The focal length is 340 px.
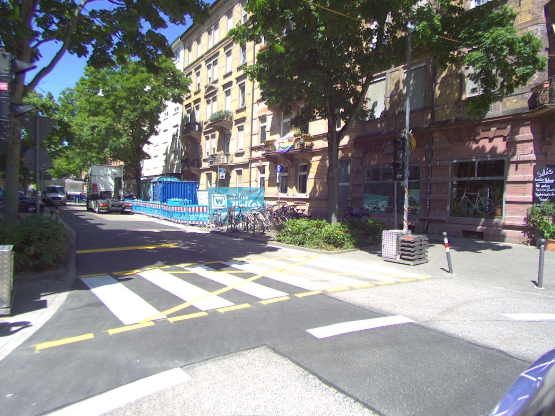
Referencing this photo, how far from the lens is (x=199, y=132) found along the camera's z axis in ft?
106

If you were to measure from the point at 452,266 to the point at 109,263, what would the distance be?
319 inches

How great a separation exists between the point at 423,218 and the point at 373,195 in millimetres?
2510

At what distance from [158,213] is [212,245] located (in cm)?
1045

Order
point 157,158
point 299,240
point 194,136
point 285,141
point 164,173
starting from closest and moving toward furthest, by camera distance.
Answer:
point 299,240
point 285,141
point 194,136
point 164,173
point 157,158

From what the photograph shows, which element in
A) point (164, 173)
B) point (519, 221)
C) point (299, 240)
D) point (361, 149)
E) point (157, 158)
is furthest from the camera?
point (157, 158)

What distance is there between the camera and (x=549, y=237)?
11.1 m

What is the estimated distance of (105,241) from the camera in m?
10.6

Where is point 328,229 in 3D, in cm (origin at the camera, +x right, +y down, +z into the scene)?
(164, 67, 1141)

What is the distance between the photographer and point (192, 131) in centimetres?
3362

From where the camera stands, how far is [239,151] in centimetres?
2681

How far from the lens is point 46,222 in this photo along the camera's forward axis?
16.6m

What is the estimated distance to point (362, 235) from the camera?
40.3 feet

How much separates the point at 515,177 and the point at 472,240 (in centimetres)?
253

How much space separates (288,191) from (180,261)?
15052mm

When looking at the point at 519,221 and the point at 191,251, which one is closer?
the point at 191,251

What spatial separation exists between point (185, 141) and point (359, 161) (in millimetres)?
22679

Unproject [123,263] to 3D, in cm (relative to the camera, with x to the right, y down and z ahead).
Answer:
(-337, 118, 733)

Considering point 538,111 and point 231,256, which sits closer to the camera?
point 231,256

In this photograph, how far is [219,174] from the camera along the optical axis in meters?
29.3

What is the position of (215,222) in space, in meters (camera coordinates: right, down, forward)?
(-2.72, 0.62, 14.97)

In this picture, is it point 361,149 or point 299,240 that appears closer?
point 299,240

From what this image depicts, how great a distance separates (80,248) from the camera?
30.5 ft
